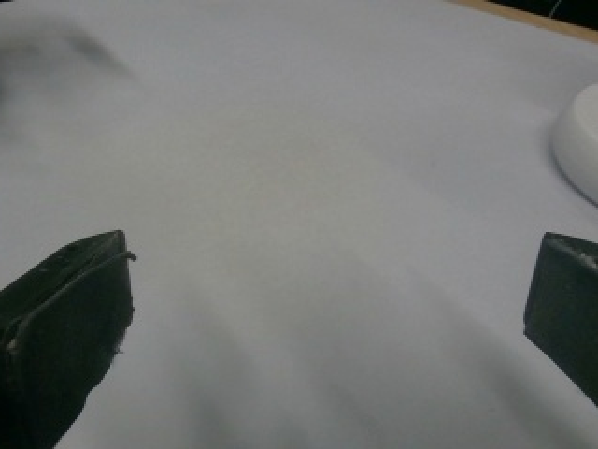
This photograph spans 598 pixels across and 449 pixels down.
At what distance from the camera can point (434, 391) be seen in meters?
0.14

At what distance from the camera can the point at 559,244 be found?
0.08 m

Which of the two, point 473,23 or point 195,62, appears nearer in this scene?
point 195,62

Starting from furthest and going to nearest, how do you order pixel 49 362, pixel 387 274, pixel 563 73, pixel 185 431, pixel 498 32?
pixel 498 32, pixel 563 73, pixel 387 274, pixel 185 431, pixel 49 362

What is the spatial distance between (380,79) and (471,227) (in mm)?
155

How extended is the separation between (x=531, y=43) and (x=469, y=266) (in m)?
0.27

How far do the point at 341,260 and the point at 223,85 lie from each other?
18.2 centimetres

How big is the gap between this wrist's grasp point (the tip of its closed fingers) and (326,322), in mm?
58

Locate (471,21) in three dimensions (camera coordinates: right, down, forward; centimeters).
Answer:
(16.5, -19.4, 39.1)

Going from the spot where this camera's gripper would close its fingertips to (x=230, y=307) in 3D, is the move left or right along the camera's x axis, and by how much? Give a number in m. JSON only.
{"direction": "left", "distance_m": 0.033}

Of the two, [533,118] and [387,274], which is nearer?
[387,274]

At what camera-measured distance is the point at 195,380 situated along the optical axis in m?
0.14

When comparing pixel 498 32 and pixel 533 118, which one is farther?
pixel 498 32

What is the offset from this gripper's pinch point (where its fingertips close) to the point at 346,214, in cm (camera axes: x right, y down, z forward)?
(1.9, -1.4, 9.2)

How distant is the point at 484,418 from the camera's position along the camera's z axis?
0.14 m

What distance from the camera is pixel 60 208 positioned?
0.20m

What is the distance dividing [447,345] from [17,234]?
20.1 cm

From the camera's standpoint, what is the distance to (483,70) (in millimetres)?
318

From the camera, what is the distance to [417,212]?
0.21 metres

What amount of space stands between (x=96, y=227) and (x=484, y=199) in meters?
0.20

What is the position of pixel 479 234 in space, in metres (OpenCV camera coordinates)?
(0.086, 0.005, 0.196)

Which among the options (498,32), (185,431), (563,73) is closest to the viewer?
(185,431)

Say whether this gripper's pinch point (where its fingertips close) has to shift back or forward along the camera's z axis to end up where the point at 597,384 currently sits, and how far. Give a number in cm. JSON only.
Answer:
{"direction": "back", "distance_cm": 3.9}

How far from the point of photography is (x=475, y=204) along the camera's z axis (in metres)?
0.21

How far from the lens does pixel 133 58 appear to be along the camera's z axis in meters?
0.33

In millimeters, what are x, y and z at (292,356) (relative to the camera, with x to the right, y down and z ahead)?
(-3, 49, 151)

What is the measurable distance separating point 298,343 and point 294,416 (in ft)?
0.09
